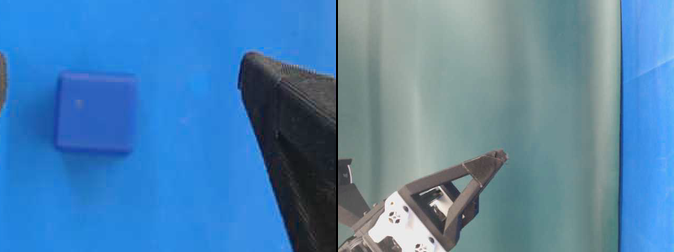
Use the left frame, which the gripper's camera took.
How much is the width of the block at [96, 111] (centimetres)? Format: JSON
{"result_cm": 4.0}
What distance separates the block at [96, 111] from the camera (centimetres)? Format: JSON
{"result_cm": 33.7}
